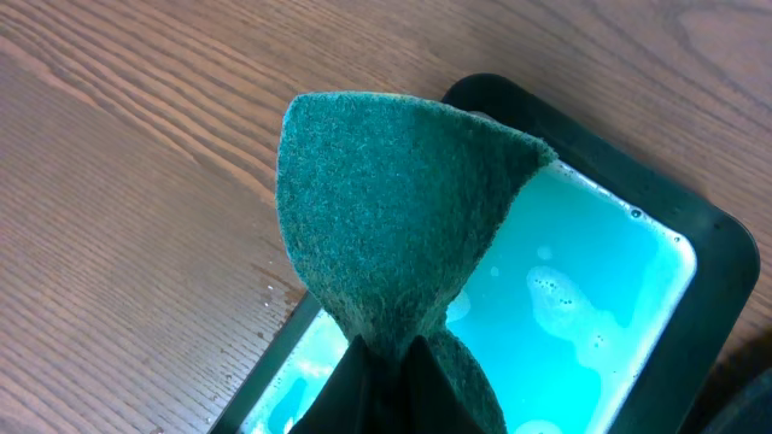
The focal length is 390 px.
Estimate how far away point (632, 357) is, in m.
0.227
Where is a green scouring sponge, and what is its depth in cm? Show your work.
Pixel: (405, 170)
Opposite edges: (380, 354), (426, 100)
Size in the image = √((426 − 380)² + (354 − 100)²) = 258 px
Physical size ≈ 5.5 cm
Distance from the camera = focal length × physical size ÷ size in the image = 390 × 5.5 ÷ 258 = 8.3 cm
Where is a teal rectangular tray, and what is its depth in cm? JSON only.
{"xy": [666, 387], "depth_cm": 20.9}
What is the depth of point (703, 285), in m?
0.223
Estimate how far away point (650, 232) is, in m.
0.237
